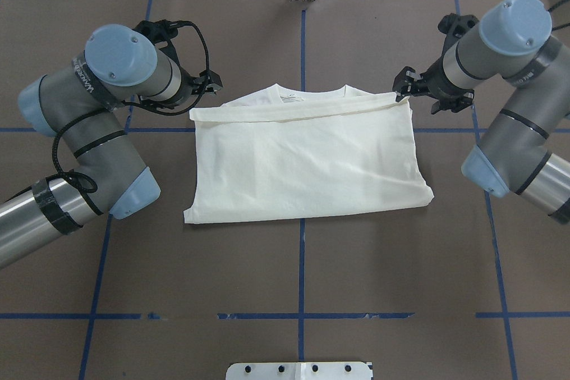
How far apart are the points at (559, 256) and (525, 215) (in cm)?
10.2
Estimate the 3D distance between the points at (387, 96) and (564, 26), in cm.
51.9
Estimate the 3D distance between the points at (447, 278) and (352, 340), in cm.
22.8
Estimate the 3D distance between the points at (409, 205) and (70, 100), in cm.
62.6
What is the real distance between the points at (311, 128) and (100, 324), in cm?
57.8
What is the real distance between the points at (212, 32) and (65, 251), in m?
0.605
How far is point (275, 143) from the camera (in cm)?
87.6
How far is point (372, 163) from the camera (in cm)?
85.8
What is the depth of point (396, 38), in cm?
98.7
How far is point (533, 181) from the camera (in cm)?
54.2
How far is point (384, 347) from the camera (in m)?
0.737
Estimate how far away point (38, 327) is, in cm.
74.0
